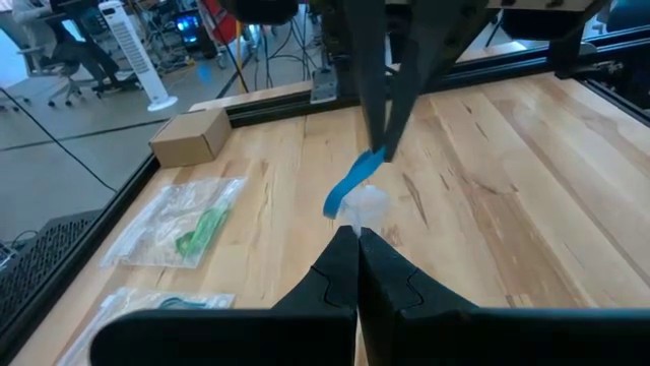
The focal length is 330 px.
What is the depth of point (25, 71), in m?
3.545
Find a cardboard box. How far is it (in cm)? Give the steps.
Position in the image: (190, 138)
Endpoints: (150, 144), (230, 132)
Apparent size = sqrt((230 - 150)**2 + (144 - 132)**2) = 81 px
Real size ~ 13.6 cm
Distance from the camera = focal length * real size / apparent size = 330 * 13.6 / 81 = 55.4 cm
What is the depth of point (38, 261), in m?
0.698
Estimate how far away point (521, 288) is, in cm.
27.6
